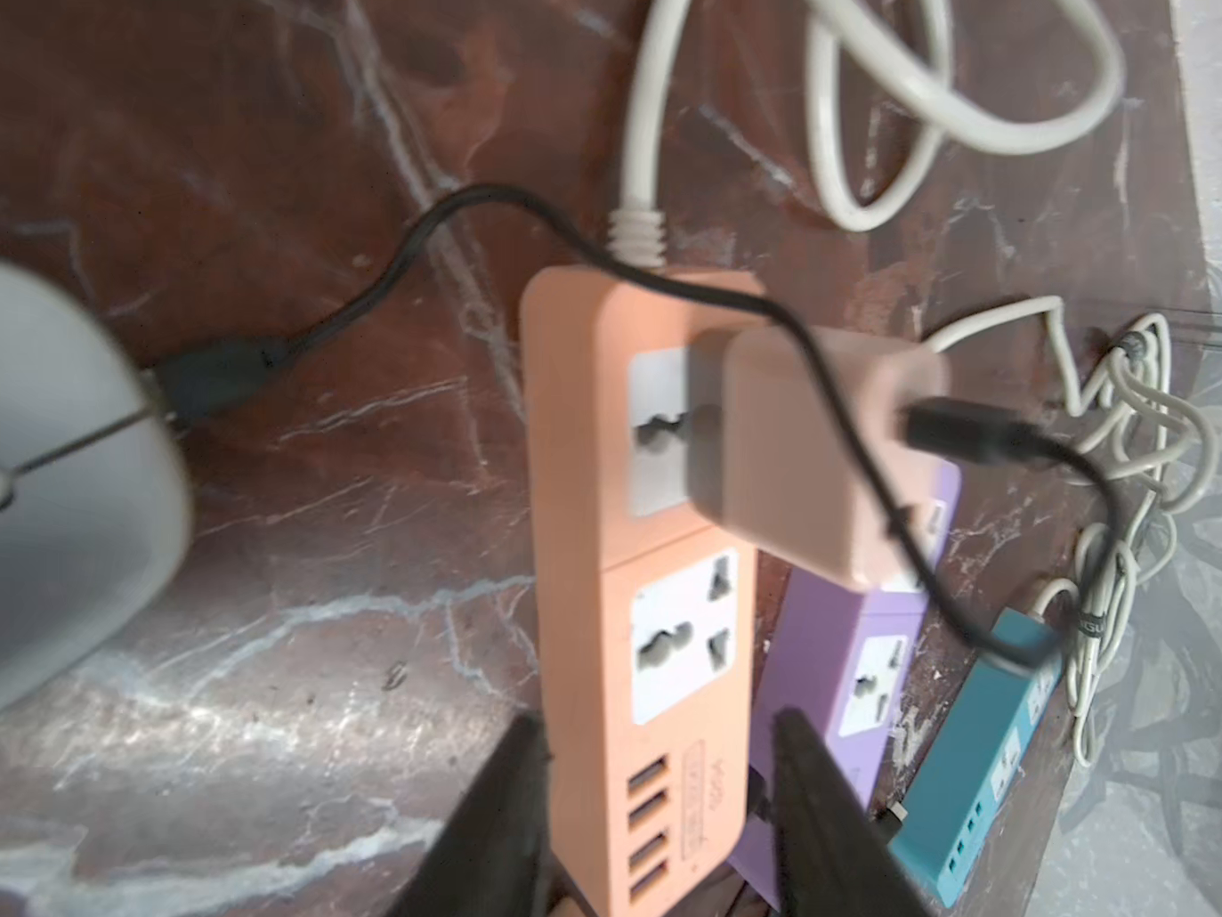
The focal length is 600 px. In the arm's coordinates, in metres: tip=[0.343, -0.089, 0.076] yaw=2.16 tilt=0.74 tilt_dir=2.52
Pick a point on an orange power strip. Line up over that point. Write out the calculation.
Orange power strip: pixel (643, 610)
Going straight down, the gripper lands at: (484, 579)
Offset right in the image: about 0.024 m
Offset up in the image: about -0.004 m
Image right, in the arm's axes = (cos(yaw), sin(yaw)) = (cos(2.16), sin(2.16)) = (-0.556, 0.831)
Image up, in the arm's axes = (-sin(yaw), cos(yaw)) = (-0.831, -0.556)
Move = offset right * image right + offset up * image up = 0.024 * (-0.556, 0.831) + (-0.004) * (-0.831, -0.556) = (-0.010, 0.022) m
New position = tip + move = (0.343, -0.089) + (-0.010, 0.022) = (0.333, -0.067) m
Length of the move = sqrt((-0.010)^2 + 0.022^2) = 0.024 m
Already lined up (within 0.02 m)? 0.024 >= 0.02, so no
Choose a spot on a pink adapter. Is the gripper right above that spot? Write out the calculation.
Pink adapter: pixel (820, 453)
Going straight down, the gripper lands at: (484, 579)
Offset right in the image: about 0.034 m
Offset up in the image: about 0.037 m
Image right, in the arm's axes = (cos(yaw), sin(yaw)) = (cos(2.16), sin(2.16)) = (-0.556, 0.831)
Image up, in the arm's axes = (-sin(yaw), cos(yaw)) = (-0.831, -0.556)
Move = offset right * image right + offset up * image up = 0.034 * (-0.556, 0.831) + 0.037 * (-0.831, -0.556) = (-0.050, 0.008) m
New position = tip + move = (0.343, -0.089) + (-0.050, 0.008) = (0.293, -0.081) m
Length of the move = sqrt((-0.050)^2 + 0.008^2) = 0.051 m
Lined up (within 0.02 m)? 0.051 >= 0.02, so no
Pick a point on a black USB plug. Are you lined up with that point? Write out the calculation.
Black USB plug: pixel (967, 429)
Going straight down, the gripper lands at: (484, 579)
Offset right in the image: about 0.042 m
Offset up in the image: about 0.044 m
Image right, in the arm's axes = (cos(yaw), sin(yaw)) = (cos(2.16), sin(2.16)) = (-0.556, 0.831)
Image up, in the arm's axes = (-sin(yaw), cos(yaw)) = (-0.831, -0.556)
Move = offset right * image right + offset up * image up = 0.042 * (-0.556, 0.831) + 0.044 * (-0.831, -0.556) = (-0.060, 0.010) m
New position = tip + move = (0.343, -0.089) + (-0.060, 0.010) = (0.283, -0.079) m
Length of the move = sqrt((-0.060)^2 + 0.010^2) = 0.061 m
Lined up (within 0.02 m)? 0.061 >= 0.02, so no
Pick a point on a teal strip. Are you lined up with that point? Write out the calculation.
Teal strip: pixel (976, 775)
Going straight down, the gripper lands at: (484, 579)
Offset right in the image: about 0.262 m
Offset up in the image: about -0.196 m
Image right, in the arm's axes = (cos(yaw), sin(yaw)) = (cos(2.16), sin(2.16)) = (-0.556, 0.831)
Image up, in the arm's axes = (-sin(yaw), cos(yaw)) = (-0.831, -0.556)
Move = offset right * image right + offset up * image up = 0.262 * (-0.556, 0.831) + (-0.196) * (-0.831, -0.556) = (0.017, 0.327) m
New position = tip + move = (0.343, -0.089) + (0.017, 0.327) = (0.360, 0.238) m
Length of the move = sqrt(0.017^2 + 0.327^2) = 0.327 m
Lined up (within 0.02 m)? 0.327 >= 0.02, so no
